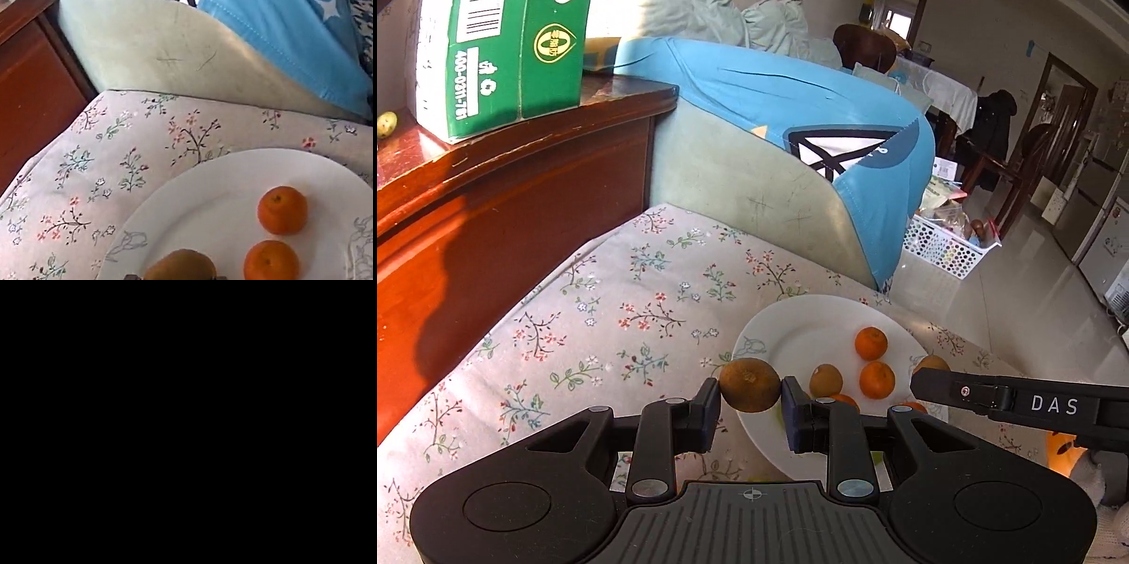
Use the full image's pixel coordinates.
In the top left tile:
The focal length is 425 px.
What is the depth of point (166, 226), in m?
0.31
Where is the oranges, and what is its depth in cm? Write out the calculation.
Location: (272, 268)
Edges: (242, 267), (300, 267)
Apparent span = 300 - 242 = 58 px
Actual span ≈ 3.4 cm
Depth = focal length × actual span / apparent span = 425 × 3.4 / 58 = 24.9 cm
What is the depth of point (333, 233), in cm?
25.1
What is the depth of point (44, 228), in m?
0.39
